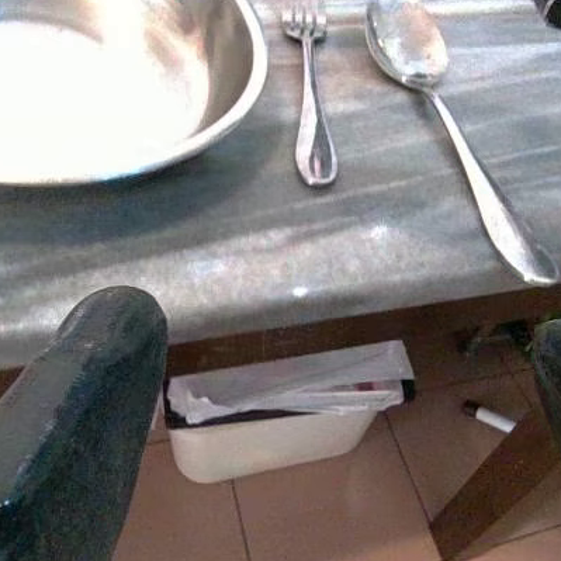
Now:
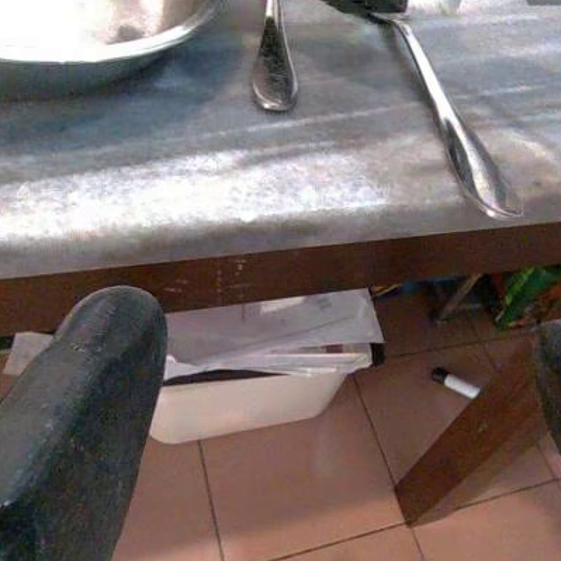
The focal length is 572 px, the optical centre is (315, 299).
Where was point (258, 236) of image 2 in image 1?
[309, 309]
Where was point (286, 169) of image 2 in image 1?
[332, 244]
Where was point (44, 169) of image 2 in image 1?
[114, 255]
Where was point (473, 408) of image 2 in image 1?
[508, 442]
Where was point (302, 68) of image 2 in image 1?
[340, 141]
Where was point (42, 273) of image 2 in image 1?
hidden
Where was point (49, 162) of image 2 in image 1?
[118, 248]
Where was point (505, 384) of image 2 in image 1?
[540, 420]
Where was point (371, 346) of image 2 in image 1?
[402, 383]
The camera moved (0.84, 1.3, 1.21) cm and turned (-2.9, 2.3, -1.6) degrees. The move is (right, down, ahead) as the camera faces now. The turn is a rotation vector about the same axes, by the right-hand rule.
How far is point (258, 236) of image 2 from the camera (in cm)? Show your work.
In image 1: (309, 309)
Lens distortion: small
Corrected for the turn = (309, 309) rotated by (2.9, -2.3, 1.6) degrees = (286, 280)
Parallax in y = 280 - 236 = 44 px
Pixels from centre = 280 - 299 = -19 px
Depth = (focal length * move down - pixels from centre * move ahead) / parallax = (572 * 1.3 - (-19) * 1.21) / 44 = (743.6 - (-22.99)) / 44 = 766.59 / 44 = 17.4 cm
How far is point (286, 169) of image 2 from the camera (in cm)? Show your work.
In image 1: (332, 244)
Lens distortion: small
Corrected for the turn = (332, 244) rotated by (2.9, -2.3, 1.6) degrees = (311, 215)
Parallax in y = 215 - 169 = 46 px
Pixels from centre = 215 - 299 = -84 px
Depth = (focal length * move down - pixels from centre * move ahead) / parallax = (572 * 1.3 - (-84) * 1.21) / 46 = (743.6 - (-101.64)) / 46 = 845.24 / 46 = 18.4 cm
